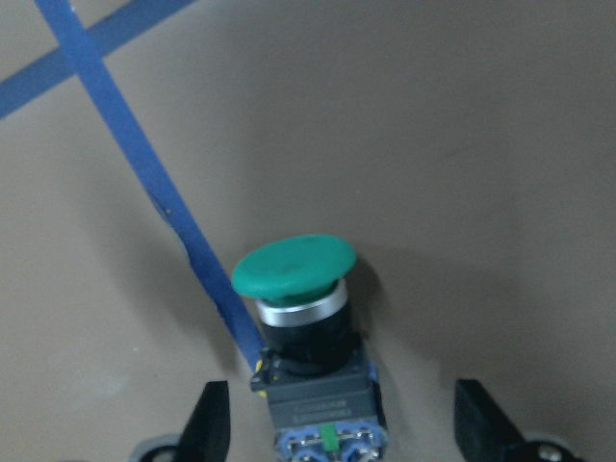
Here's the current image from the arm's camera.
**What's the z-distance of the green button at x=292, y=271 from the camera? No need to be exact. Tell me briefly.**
The green button at x=292, y=271 appears at a camera distance of 13 cm.

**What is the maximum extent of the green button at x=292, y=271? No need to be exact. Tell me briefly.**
The longest side of the green button at x=292, y=271 is approximately 4 cm.

